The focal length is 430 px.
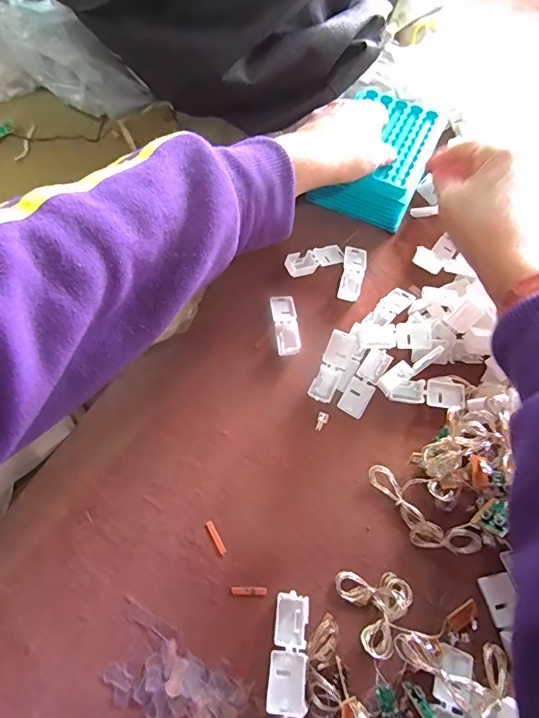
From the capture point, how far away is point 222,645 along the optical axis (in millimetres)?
263

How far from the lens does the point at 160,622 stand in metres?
0.266

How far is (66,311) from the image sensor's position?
189mm

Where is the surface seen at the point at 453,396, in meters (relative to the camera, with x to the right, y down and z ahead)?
(0.137, 0.027, 0.324)

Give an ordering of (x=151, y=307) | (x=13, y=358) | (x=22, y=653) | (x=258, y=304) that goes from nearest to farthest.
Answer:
(x=13, y=358) → (x=151, y=307) → (x=22, y=653) → (x=258, y=304)

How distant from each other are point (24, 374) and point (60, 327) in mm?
25

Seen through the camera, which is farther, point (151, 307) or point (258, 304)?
point (258, 304)

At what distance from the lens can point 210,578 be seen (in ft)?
0.908

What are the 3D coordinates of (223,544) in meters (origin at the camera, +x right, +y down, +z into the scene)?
(-0.030, 0.120, 0.285)

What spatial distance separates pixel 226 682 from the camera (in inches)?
10.05

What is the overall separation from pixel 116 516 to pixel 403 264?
31.3cm

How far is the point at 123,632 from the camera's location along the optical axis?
0.862 ft

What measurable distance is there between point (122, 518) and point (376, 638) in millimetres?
174

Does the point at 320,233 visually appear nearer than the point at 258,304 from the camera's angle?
No

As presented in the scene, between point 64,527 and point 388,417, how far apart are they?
0.237 meters

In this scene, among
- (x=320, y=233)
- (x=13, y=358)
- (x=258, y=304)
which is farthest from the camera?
(x=320, y=233)

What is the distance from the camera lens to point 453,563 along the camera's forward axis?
0.279 meters

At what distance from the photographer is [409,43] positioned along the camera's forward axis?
1.646 ft

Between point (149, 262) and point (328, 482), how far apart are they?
191 mm

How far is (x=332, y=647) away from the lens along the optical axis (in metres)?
0.262

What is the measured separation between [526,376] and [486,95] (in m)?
0.416

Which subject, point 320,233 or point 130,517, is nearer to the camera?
point 130,517

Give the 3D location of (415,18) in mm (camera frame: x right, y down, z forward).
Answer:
(175, -409, 494)
